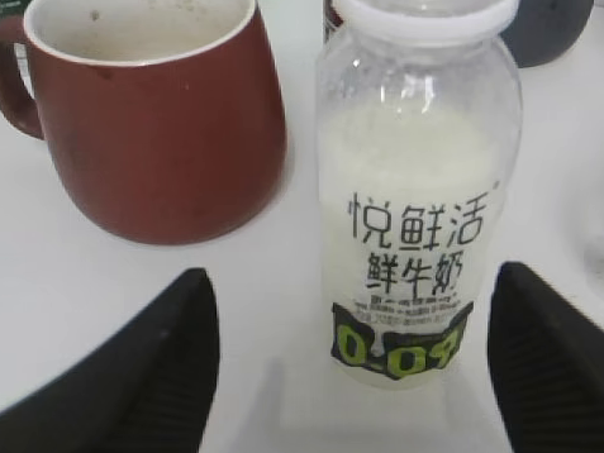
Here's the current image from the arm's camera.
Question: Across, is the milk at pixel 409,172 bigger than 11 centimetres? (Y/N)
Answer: N

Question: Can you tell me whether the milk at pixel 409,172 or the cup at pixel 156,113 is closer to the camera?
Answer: the milk

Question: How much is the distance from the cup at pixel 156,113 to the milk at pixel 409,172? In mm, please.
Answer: 99 millimetres

